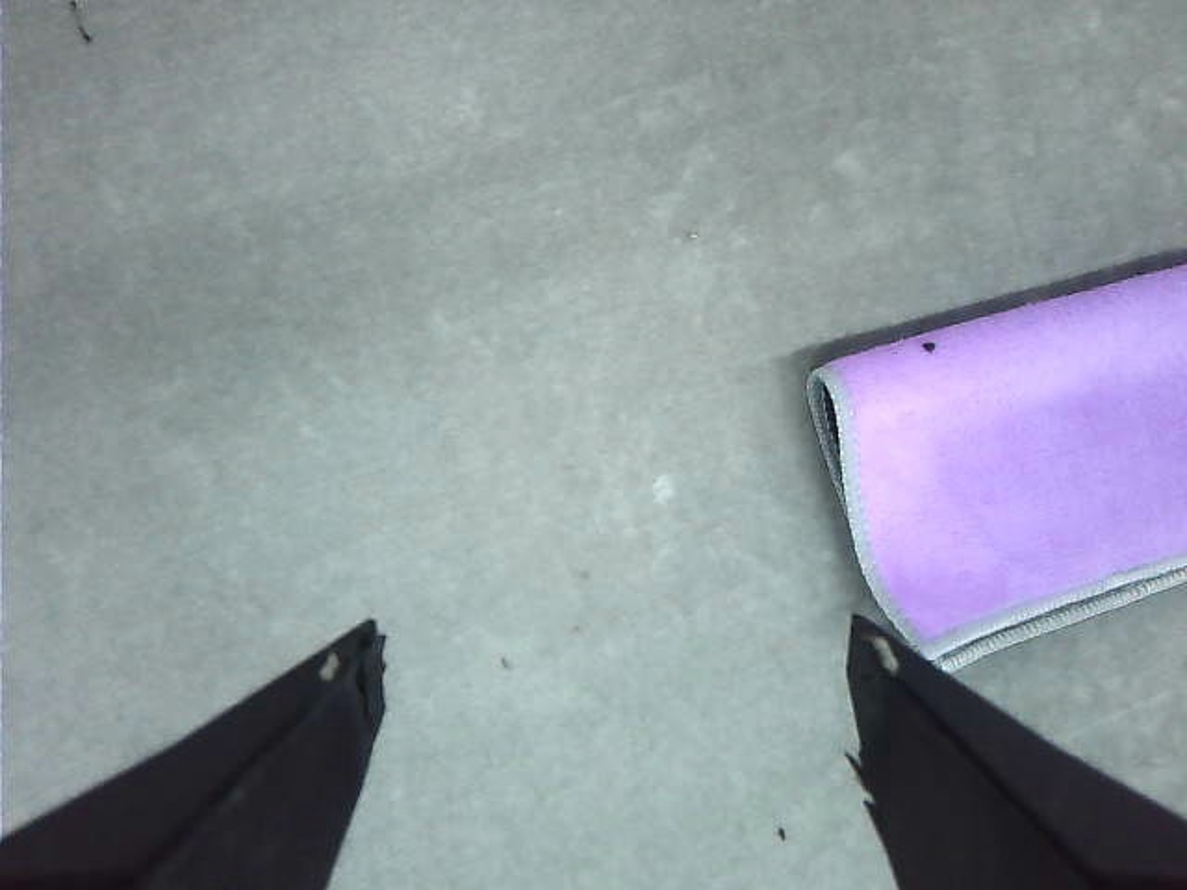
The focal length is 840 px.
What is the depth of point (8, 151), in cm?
28.5
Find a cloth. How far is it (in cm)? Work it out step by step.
Position in the image: (1008, 445)
Edge pixels: (991, 315), (1080, 620)
Span in the image = √((1080 - 991)² + (620 - 315)²) = 318 px
Physical span ≈ 12.7 cm
Distance = focal length × physical span / span in the image = 840 × 12.7 / 318 = 33.5 cm
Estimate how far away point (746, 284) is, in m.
0.324
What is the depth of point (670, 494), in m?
0.320
